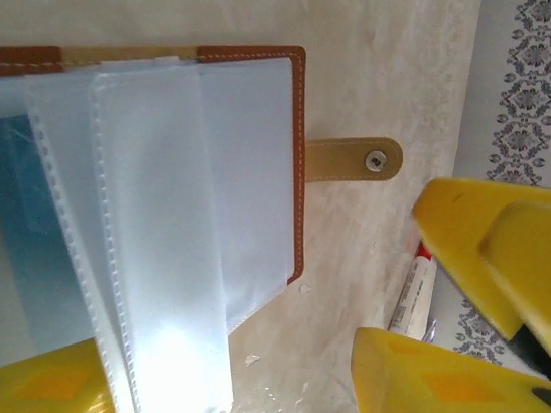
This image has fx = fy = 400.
1. Identify whichever of the point at x=343, y=226 and the point at x=492, y=96 lies farther from the camera.
A: the point at x=343, y=226 B: the point at x=492, y=96
B
2. How far apart are the point at x=543, y=339 and the point at x=432, y=10 in real space, point to point?
A: 33.3 centimeters B: 64.8 centimeters
A
3. Camera-to-point at x=543, y=339 range?
A: 28.8 centimeters B: 4.7 centimeters C: 8.6 centimeters D: 15.7 centimeters
C
4. I want to know how far the point at x=11, y=44 is from the camera.
A: 7.8 centimeters B: 3.9 centimeters
A
5. As seen in the photo, which lies farther from the camera: the point at x=432, y=10 or the point at x=538, y=407?
A: the point at x=432, y=10 B: the point at x=538, y=407
A
6. What's the depth to the point at x=27, y=267?
A: 73.1 centimeters B: 8.5 centimeters C: 17.4 centimeters D: 35.7 centimeters
B
